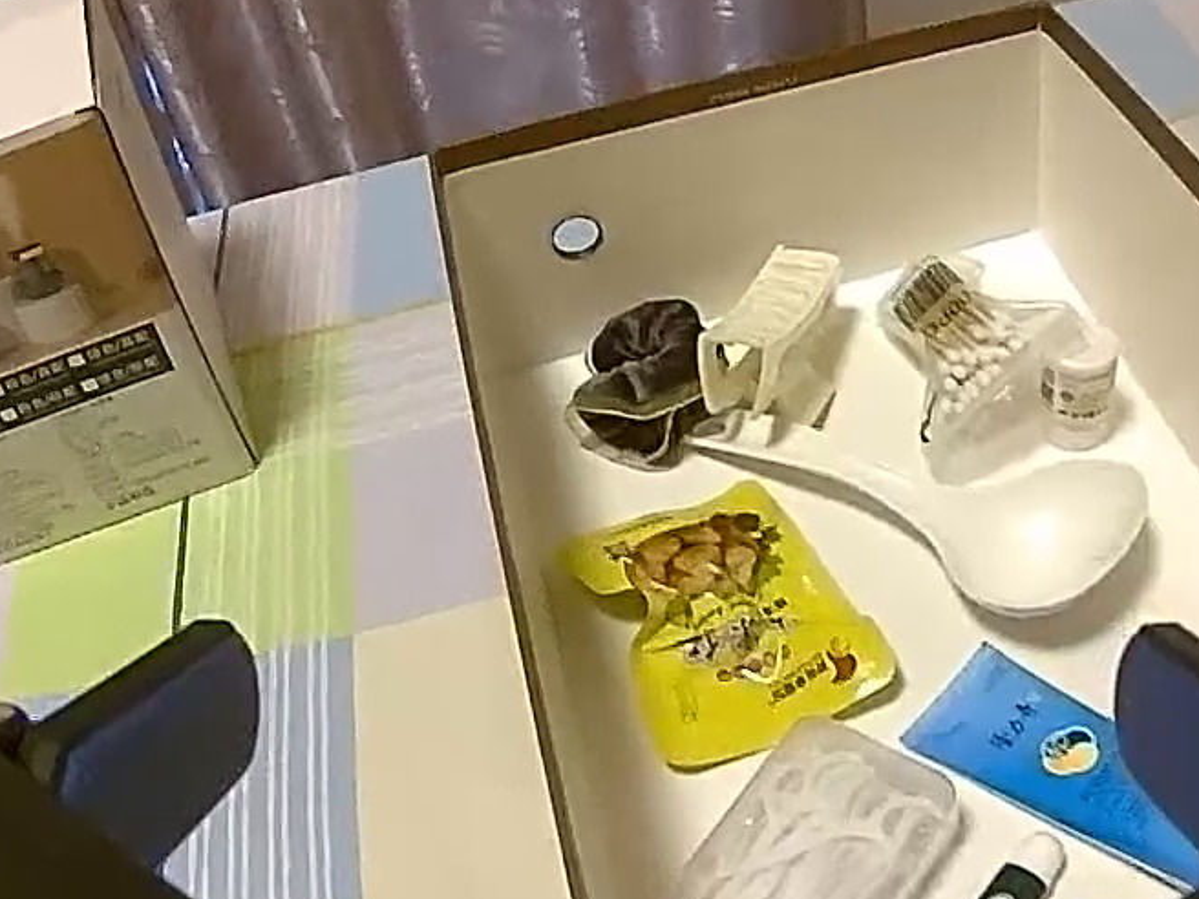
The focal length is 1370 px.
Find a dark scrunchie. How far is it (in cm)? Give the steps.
Pixel: (638, 371)
Edges: (639, 304), (639, 466)
Size in the image = 466 − 304 = 162 px
Physical size ≈ 6.2 cm
Distance = focal length × physical size ÷ size in the image = 1370 × 6.2 ÷ 162 = 52.4 cm
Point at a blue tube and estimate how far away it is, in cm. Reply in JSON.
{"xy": [1061, 761], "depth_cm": 38.2}
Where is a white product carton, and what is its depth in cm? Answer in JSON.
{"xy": [10, 276], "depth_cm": 43.6}
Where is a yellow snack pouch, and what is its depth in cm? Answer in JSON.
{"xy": [741, 642], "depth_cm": 43.2}
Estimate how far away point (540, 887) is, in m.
0.39
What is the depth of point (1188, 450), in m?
0.47
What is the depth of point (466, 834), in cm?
40.6
